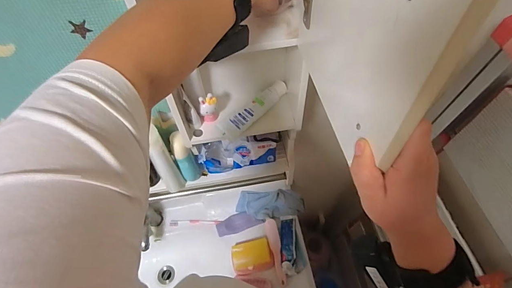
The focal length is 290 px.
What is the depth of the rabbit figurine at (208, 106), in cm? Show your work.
Opposite edges: (208, 93), (211, 122)
Real span across the line of sight ≈ 5.8 cm
Span in pixels = √((211 - 208)² + (122 - 93)²) = 29 px
Depth = focal length × real span / span in pixels = 290 × 5.8 / 29 = 58.0 cm
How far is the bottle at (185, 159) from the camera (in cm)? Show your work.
Opposite edges: (170, 134), (196, 180)
Real span across the line of sight ≈ 12.0 cm
Span in pixels = √((196 - 170)² + (180 - 134)²) = 53 px
Depth = focal length × real span / span in pixels = 290 × 12.0 / 53 = 65.7 cm
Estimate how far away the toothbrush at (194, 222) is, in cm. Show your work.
Opposite edges: (168, 223), (220, 221)
Real span across the line of sight ≈ 17.9 cm
Span in pixels = √((220 - 168)² + (223 - 221)²) = 52 px
Depth = focal length × real span / span in pixels = 290 × 17.9 / 52 = 99.8 cm
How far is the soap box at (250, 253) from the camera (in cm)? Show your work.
Opposite edges: (231, 262), (271, 252)
Real span across the line of sight ≈ 12.8 cm
Span in pixels = √((271 - 231)² + (262 - 252)²) = 41 px
Depth = focal length × real span / span in pixels = 290 × 12.8 / 41 = 90.5 cm
